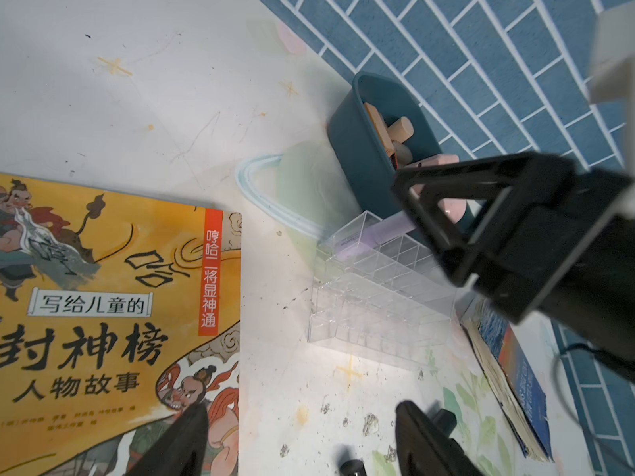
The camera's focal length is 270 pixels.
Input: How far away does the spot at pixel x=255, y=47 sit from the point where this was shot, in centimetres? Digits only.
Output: 33.8
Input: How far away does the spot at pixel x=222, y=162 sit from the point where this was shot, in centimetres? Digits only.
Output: 24.5
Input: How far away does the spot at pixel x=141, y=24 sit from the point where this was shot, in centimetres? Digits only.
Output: 24.4
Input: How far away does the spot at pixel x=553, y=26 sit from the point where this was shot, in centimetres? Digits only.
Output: 41.0
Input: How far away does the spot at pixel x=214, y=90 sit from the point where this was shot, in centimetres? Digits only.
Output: 27.1
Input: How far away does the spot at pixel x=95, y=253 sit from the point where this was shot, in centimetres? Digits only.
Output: 15.0
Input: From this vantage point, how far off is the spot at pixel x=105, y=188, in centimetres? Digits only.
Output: 17.8
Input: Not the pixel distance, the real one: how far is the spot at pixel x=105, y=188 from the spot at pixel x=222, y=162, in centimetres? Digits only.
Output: 9.4
